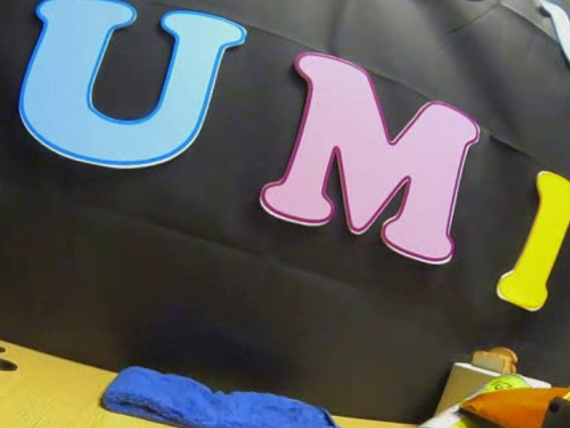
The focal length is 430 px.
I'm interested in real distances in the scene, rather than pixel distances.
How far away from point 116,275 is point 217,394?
275mm

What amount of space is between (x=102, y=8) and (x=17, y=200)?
0.406 metres

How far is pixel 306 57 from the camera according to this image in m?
0.724

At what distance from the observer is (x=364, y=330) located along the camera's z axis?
73.4cm

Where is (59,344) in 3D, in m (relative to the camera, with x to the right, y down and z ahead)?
(-0.372, 0.245, 0.615)

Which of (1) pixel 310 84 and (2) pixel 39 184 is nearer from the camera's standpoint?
(2) pixel 39 184

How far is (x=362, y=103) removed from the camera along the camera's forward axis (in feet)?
2.444

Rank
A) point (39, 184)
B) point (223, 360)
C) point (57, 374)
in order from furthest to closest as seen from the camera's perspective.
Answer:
point (223, 360), point (39, 184), point (57, 374)

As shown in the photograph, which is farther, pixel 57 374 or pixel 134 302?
pixel 134 302

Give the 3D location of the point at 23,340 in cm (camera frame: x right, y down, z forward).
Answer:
(-43.9, 23.9, 60.1)

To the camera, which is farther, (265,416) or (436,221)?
(436,221)

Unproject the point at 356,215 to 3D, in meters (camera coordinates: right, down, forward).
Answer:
(0.123, 0.001, 0.731)

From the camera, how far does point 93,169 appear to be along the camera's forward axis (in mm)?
620

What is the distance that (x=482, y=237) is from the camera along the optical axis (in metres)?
0.801

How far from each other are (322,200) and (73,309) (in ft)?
1.501

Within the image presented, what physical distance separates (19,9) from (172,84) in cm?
32.8

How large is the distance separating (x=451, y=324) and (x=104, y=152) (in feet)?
2.352

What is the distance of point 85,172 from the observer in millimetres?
616

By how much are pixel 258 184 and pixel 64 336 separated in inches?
17.03

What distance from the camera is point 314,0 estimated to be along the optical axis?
0.744m

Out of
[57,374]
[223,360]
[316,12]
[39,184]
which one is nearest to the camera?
[57,374]

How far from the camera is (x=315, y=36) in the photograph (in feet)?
2.418

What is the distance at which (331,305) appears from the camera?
0.718 meters
